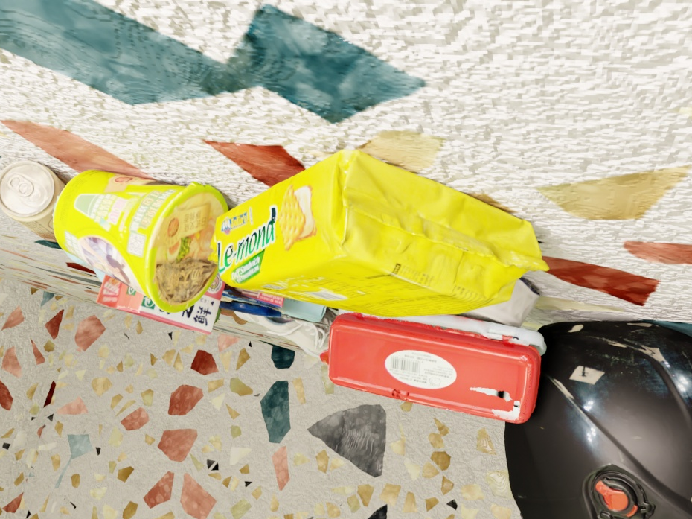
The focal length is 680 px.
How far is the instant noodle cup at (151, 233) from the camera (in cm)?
59.3
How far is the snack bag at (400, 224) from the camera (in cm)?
51.5
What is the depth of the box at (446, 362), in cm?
67.5
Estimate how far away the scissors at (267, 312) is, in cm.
88.6
